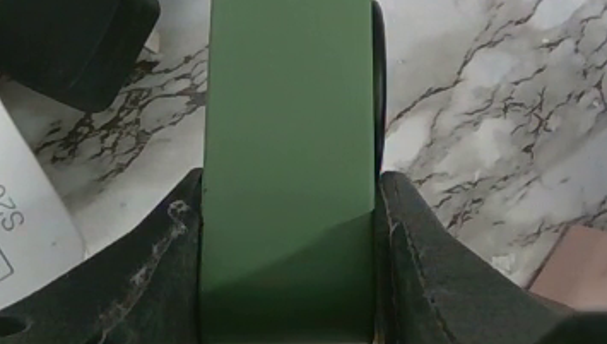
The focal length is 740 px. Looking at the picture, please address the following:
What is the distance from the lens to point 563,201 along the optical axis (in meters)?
0.281

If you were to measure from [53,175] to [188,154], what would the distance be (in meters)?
0.038

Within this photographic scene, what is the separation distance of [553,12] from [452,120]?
0.196ft

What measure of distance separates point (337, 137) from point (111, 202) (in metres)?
0.111

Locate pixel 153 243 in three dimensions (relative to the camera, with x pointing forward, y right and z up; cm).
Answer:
(10.4, -2.1, -1.0)

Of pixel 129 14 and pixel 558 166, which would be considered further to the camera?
pixel 558 166

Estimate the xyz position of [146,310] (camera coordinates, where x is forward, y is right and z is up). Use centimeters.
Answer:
(8.7, -1.8, -1.6)

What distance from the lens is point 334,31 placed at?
0.126m

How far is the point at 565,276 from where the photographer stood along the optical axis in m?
0.266

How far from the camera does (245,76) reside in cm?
12.5

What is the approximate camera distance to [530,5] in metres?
0.264

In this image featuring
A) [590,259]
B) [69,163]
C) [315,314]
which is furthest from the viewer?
[590,259]

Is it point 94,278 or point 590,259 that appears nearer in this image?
point 94,278

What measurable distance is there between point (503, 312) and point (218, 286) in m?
0.054

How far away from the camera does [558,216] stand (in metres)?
0.281

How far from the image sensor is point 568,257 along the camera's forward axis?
269mm

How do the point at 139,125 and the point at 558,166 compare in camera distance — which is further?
the point at 558,166

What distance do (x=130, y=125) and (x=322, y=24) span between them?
103 mm

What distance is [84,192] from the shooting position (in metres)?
0.212

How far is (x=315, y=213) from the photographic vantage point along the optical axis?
0.122 meters

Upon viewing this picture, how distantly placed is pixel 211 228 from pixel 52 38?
81 millimetres

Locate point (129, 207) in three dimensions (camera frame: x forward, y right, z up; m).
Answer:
(0.217, -0.050, -0.010)

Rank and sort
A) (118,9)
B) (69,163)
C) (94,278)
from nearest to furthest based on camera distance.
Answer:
(94,278) → (118,9) → (69,163)
